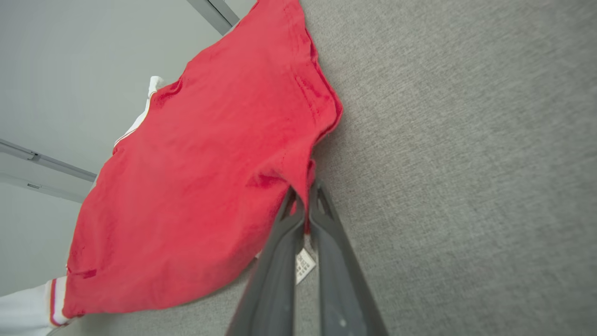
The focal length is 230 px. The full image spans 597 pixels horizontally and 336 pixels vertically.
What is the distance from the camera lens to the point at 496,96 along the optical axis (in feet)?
0.326

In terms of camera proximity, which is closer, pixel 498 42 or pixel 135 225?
pixel 498 42

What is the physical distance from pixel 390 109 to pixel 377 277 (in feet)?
0.283

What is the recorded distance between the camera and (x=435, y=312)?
9.1 cm

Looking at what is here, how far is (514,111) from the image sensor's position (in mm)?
94

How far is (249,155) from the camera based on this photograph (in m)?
0.172

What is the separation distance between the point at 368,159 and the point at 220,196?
0.373 feet

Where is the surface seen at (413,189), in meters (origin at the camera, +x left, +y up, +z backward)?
(-0.054, -0.011, -0.107)

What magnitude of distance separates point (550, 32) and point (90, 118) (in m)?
1.177

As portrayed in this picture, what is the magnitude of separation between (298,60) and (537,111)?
0.136 metres

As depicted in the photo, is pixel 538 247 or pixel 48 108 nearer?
pixel 538 247

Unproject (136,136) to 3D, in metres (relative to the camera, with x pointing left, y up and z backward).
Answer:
(0.253, 0.047, -0.353)

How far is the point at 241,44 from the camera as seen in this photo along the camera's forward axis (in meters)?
0.260

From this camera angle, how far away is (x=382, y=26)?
0.150 m

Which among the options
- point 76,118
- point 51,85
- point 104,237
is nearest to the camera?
point 104,237

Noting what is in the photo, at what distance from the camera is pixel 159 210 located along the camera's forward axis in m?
0.221

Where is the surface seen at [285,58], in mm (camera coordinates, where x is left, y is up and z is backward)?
(10, 86, -182)

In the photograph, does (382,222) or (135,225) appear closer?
(382,222)

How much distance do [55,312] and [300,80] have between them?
31.6 centimetres

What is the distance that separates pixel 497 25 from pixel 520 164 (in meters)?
0.073

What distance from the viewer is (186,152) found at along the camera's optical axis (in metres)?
0.226

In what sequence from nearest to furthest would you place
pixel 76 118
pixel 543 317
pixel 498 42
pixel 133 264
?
pixel 543 317 → pixel 498 42 → pixel 133 264 → pixel 76 118

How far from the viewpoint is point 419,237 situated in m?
0.101
